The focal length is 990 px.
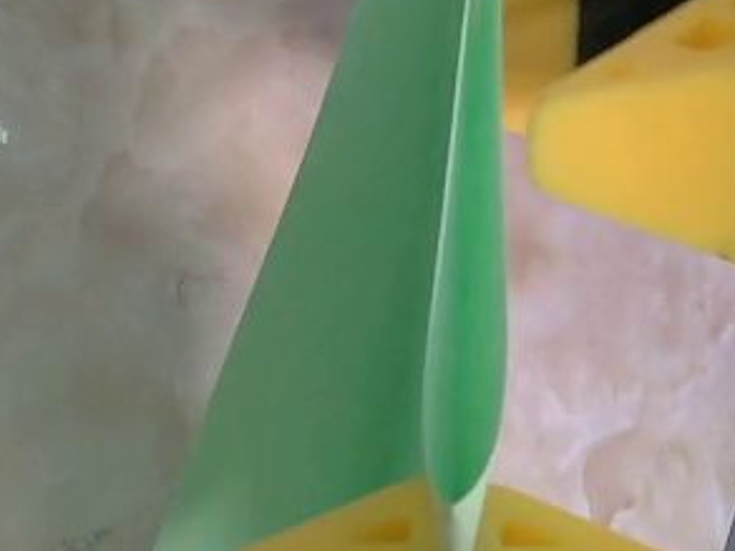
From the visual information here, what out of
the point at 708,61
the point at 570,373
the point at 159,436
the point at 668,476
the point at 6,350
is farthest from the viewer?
the point at 668,476

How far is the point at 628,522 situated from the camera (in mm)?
318

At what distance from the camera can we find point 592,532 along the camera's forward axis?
81 mm

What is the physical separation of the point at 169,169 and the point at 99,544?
0.072 m

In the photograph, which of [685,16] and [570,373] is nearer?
[685,16]

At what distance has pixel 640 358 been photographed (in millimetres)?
339

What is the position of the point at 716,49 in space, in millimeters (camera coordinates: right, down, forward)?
(46, -29, 124)

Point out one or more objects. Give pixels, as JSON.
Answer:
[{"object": "paper", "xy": [378, 290]}]

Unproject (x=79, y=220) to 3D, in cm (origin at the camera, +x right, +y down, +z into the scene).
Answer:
(-5.3, -1.1, 19.0)

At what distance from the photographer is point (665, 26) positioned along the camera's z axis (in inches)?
5.06

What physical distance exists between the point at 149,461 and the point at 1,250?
0.160 feet

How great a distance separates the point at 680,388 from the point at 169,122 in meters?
0.228

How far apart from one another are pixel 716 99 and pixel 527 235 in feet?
0.591

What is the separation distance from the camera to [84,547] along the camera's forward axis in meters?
0.184

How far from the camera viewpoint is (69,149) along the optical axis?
189mm

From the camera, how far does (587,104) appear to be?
0.398 feet

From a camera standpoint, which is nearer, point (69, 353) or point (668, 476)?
point (69, 353)

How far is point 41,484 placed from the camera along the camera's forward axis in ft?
0.589
